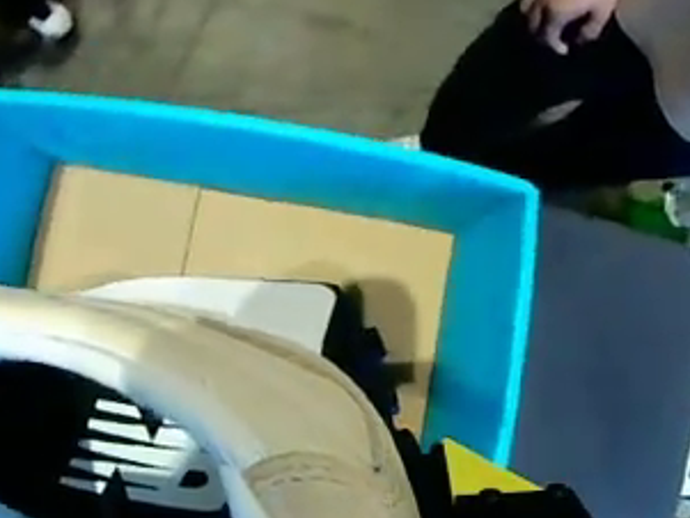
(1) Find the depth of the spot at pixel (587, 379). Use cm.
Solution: 39.8 centimeters
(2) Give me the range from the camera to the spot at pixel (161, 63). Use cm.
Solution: 119.6 centimeters
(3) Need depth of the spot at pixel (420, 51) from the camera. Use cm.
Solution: 128.8 centimeters
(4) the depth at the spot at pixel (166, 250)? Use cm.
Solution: 37.0 centimeters
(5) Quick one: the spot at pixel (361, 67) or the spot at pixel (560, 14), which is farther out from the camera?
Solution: the spot at pixel (361, 67)
